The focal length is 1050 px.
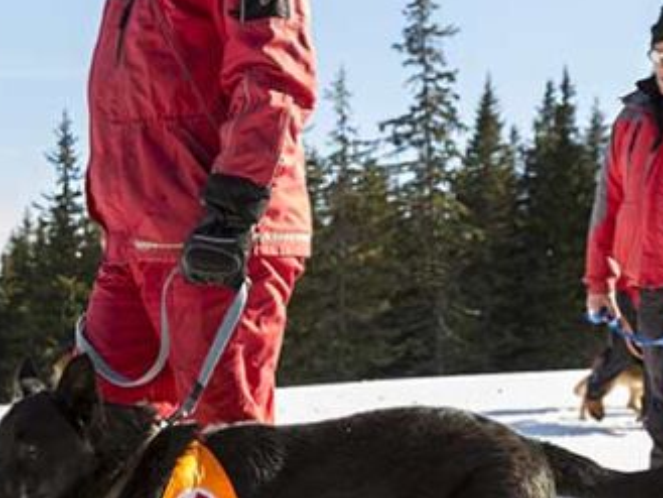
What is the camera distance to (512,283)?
46.0m

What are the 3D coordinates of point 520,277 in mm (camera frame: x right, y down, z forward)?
(8264, 1246, 46184)

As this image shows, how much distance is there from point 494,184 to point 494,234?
2666mm

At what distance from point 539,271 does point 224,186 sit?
4407cm

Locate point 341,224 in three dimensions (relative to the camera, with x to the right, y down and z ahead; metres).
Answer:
(0.39, -0.97, 42.81)

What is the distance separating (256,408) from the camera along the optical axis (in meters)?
3.15

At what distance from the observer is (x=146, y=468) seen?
8.88ft

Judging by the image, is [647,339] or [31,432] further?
[647,339]

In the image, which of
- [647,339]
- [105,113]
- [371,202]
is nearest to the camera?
[105,113]

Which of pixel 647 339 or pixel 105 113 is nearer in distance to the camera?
pixel 105 113

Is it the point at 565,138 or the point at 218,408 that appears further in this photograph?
the point at 565,138

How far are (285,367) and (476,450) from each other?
39.4 metres

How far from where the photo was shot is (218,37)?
3129 mm

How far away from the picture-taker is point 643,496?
301 cm

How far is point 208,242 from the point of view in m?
2.77

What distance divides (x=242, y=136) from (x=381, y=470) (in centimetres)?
97

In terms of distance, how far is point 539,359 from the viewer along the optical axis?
4555 centimetres

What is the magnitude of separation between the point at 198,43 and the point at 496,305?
43179 mm

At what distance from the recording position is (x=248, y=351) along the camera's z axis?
121 inches

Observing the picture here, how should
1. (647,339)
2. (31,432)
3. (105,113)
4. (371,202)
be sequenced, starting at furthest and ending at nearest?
(371,202), (647,339), (105,113), (31,432)

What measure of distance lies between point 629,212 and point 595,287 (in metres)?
0.58

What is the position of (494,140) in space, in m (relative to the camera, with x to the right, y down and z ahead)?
(7.61, -5.08, 49.55)

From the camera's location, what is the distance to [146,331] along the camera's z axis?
3273mm
